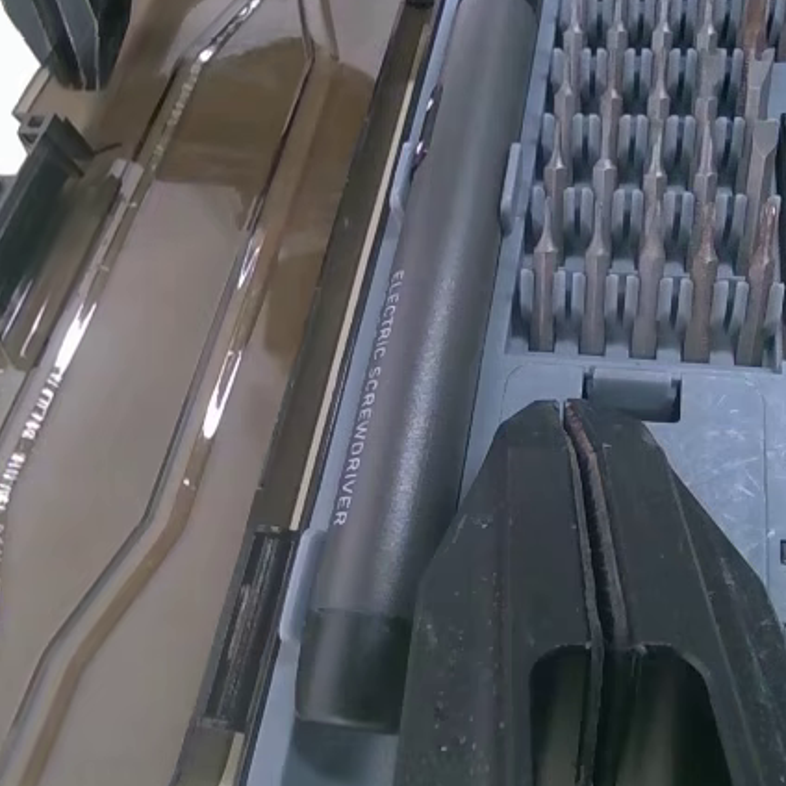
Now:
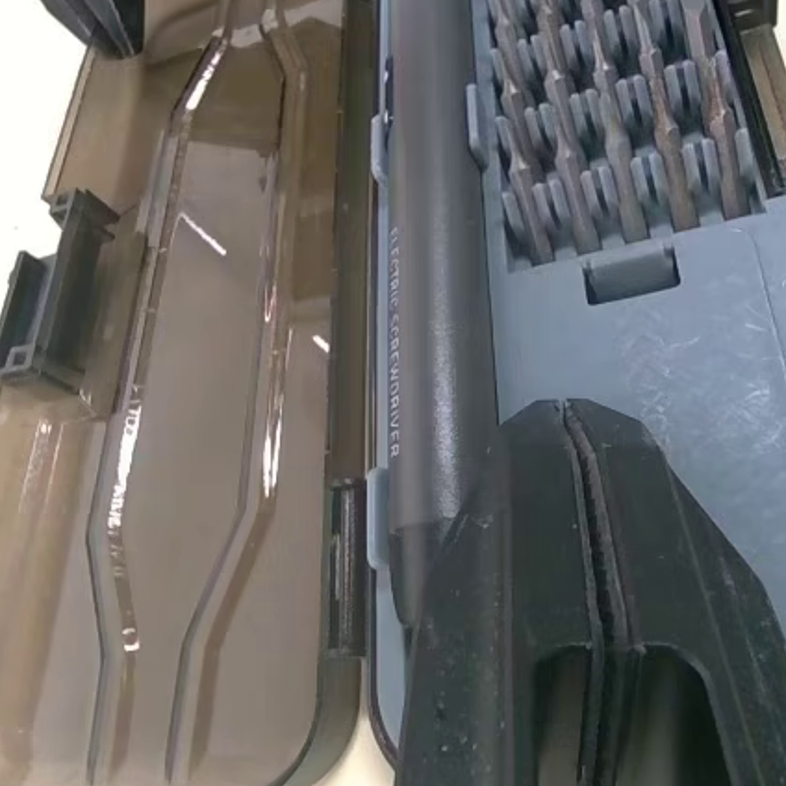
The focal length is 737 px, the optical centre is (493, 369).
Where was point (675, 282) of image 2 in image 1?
[674, 417]
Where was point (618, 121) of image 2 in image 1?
[660, 234]
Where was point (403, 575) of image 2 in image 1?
[314, 659]
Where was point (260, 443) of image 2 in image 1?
[189, 444]
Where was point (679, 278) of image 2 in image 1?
[679, 415]
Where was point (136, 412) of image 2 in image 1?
[57, 376]
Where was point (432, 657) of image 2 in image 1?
on the gripper
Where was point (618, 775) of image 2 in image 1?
on the gripper
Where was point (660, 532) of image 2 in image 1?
on the gripper
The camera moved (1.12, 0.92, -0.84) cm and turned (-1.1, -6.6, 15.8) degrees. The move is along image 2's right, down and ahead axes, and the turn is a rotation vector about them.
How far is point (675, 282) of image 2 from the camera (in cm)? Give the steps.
Same point in image 1: (674, 417)
Lens distortion: small
With the camera's turn undone = (674, 417) rotated by (1.1, 6.6, -15.8) degrees = (771, 340)
Parallax in x = 771 − 675 = 96 px
Pixels from centre = 771 − 493 = 278 px
Depth = (focal length × move right − pixels from centre × move ahead) ÷ parallax = (737 × 1.12 − 278 × (-0.84)) ÷ 96 = (825.44 − (-233.52)) ÷ 96 = 1058.96 ÷ 96 = 11.0 cm
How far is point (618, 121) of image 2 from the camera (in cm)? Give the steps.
Same point in image 1: (660, 234)
Lens distortion: small
With the camera's turn undone = (660, 234) rotated by (1.1, 6.6, -15.8) degrees = (705, 161)
Parallax in x = 705 − 618 = 87 px
Pixels from centre = 705 − 493 = 212 px
Depth = (focal length × move right − pixels from centre × move ahead) ÷ parallax = (737 × 1.12 − 212 × (-0.84)) ÷ 87 = (825.44 − (-178.08)) ÷ 87 = 1003.52 ÷ 87 = 11.5 cm
